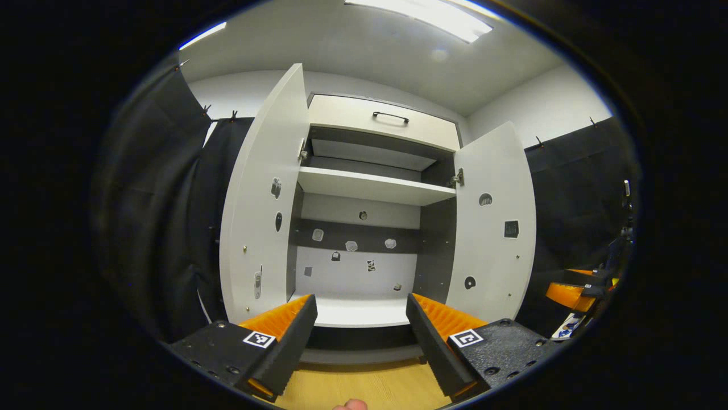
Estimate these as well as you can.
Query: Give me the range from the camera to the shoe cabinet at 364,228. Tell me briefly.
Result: The camera sees the shoe cabinet at 364,228 at a depth of 28.8 inches.
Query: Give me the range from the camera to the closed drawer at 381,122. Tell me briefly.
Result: The camera sees the closed drawer at 381,122 at a depth of 19.1 inches.
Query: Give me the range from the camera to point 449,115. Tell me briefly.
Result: The camera sees point 449,115 at a depth of 75.4 inches.
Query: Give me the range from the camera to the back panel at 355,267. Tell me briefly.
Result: The camera sees the back panel at 355,267 at a depth of 28.0 inches.
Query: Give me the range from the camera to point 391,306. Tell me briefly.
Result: The camera sees point 391,306 at a depth of 22.0 inches.
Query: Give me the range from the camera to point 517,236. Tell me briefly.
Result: The camera sees point 517,236 at a depth of 10.1 inches.
